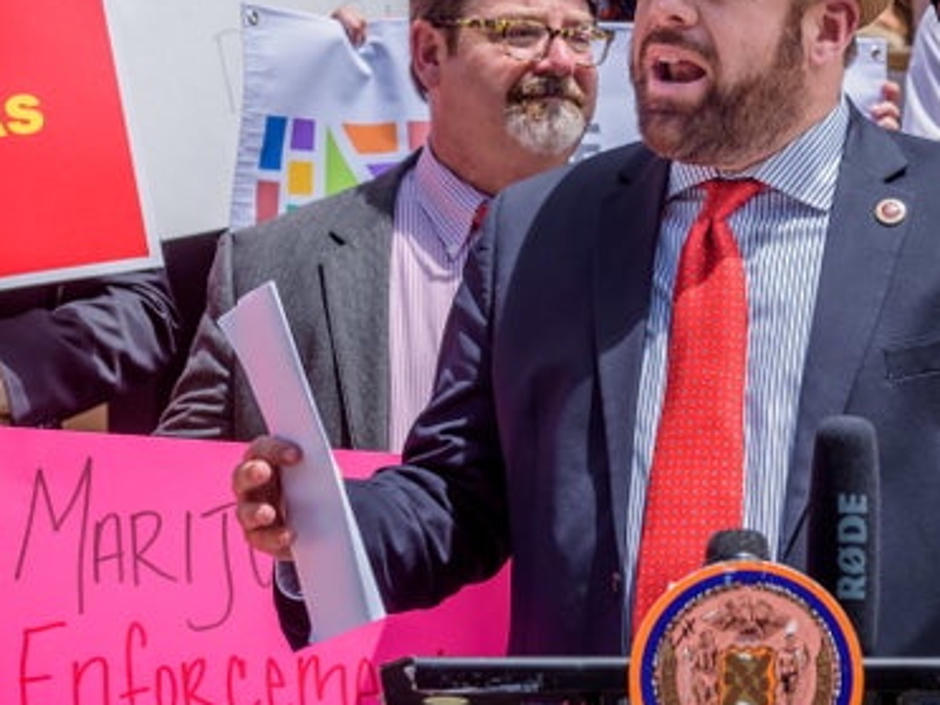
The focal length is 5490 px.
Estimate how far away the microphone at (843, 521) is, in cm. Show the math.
Opposite edges: (865, 420), (862, 652)
Actual size across the line of sight ≈ 21.2 cm
Size in the image = √((865 − 862)² + (652 − 420)²) = 232 px
Distance = focal length × actual size / size in the image = 5490 × 21.2 / 232 = 501.7 cm
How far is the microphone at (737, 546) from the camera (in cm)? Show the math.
Opposite edges: (706, 547), (768, 543)
Actual size across the line of sight ≈ 5.6 cm
Size in the image = √((768 − 706)² + (547 − 543)²) = 62 px
Distance = focal length × actual size / size in the image = 5490 × 5.6 / 62 = 495.9 cm
